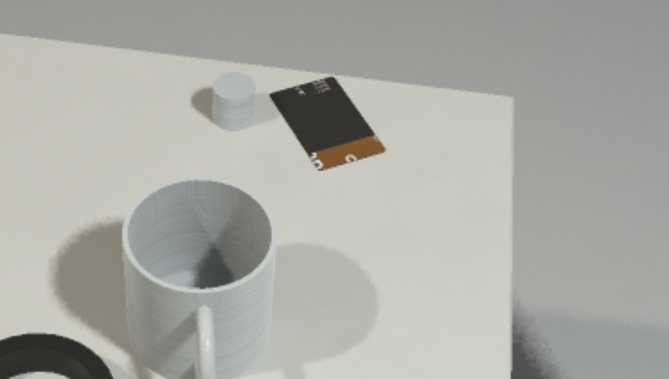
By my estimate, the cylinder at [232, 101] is 0.873 meters from the camera.
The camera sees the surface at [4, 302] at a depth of 0.770 meters.
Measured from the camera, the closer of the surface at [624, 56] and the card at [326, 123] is the card at [326, 123].
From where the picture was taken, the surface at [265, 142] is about 0.888 meters away.
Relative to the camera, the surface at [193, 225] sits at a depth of 0.765 meters.
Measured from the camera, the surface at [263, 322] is 0.737 meters away.
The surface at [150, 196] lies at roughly 0.726 meters from the camera.
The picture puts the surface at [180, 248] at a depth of 0.778 meters.
